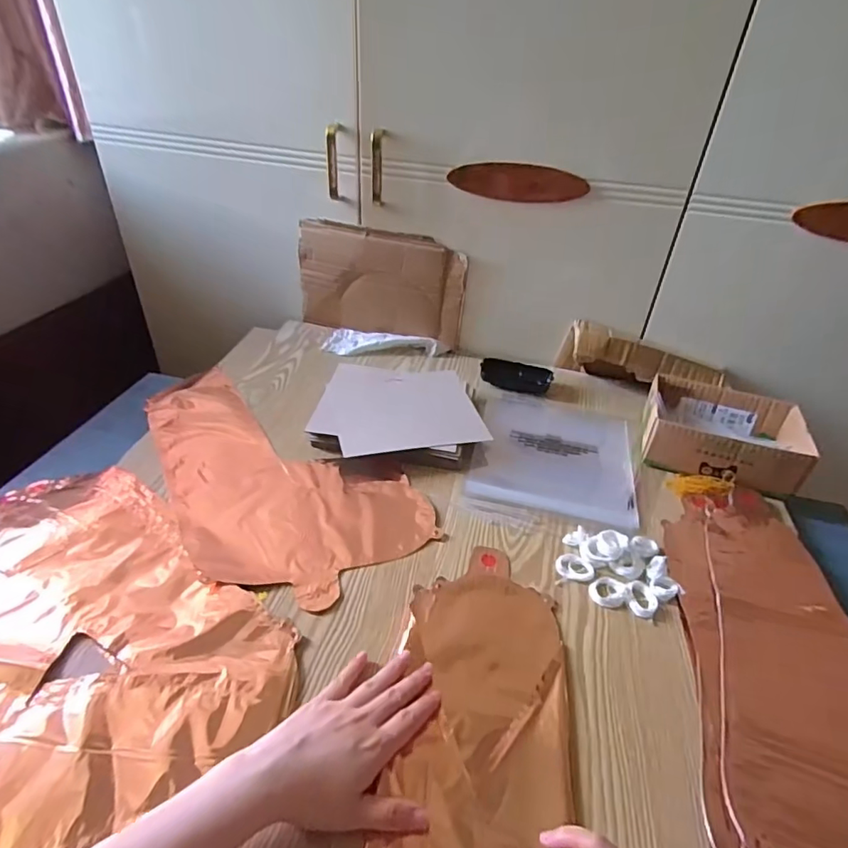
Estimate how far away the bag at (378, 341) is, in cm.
86.0
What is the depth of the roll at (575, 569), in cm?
53.3
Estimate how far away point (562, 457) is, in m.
0.689
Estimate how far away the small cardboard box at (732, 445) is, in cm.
68.2
